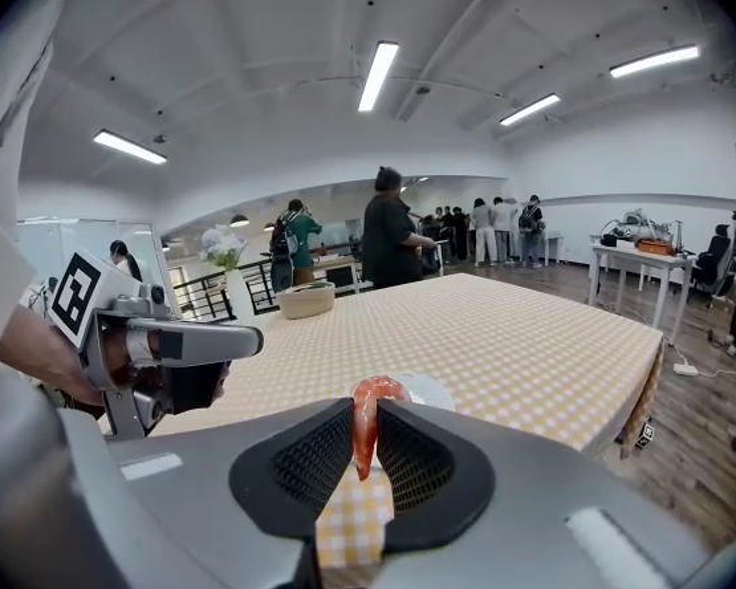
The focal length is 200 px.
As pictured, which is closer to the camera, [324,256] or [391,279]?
[391,279]

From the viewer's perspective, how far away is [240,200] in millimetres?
2996

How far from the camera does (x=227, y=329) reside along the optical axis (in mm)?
132

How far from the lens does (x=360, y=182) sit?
3449mm

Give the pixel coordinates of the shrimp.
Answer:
(362,419)

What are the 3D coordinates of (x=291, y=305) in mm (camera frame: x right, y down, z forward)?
(-261, 38, 654)

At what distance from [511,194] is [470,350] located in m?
5.720

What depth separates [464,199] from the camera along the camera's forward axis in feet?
17.738

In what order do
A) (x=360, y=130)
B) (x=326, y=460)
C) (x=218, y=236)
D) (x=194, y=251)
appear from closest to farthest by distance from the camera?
1. (x=326, y=460)
2. (x=218, y=236)
3. (x=360, y=130)
4. (x=194, y=251)

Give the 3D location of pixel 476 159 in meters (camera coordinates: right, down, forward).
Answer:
(2.437, -3.021, 3.691)

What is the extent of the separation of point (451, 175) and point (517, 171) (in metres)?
1.855

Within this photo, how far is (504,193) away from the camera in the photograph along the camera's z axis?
168.36 inches

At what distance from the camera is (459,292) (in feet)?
2.157

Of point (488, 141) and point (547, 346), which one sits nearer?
point (547, 346)

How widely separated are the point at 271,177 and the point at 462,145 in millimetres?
3972

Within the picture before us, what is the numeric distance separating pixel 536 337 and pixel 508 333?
55mm

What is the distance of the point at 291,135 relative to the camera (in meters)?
2.911

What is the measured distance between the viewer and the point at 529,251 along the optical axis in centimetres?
362.0
